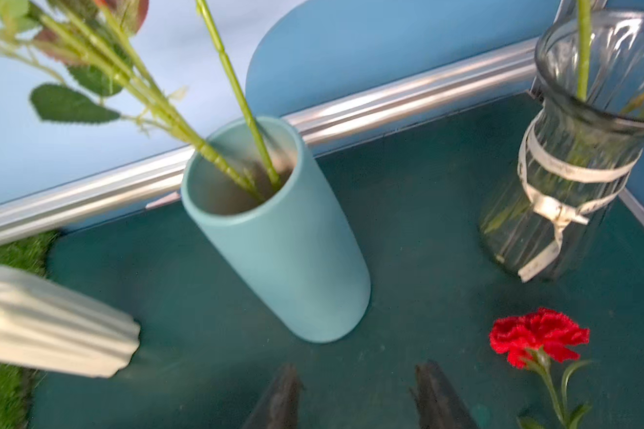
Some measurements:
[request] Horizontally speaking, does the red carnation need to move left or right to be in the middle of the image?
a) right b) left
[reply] b) left
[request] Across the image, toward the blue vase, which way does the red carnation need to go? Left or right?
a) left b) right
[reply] a) left
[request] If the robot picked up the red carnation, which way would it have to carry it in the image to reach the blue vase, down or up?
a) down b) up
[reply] b) up
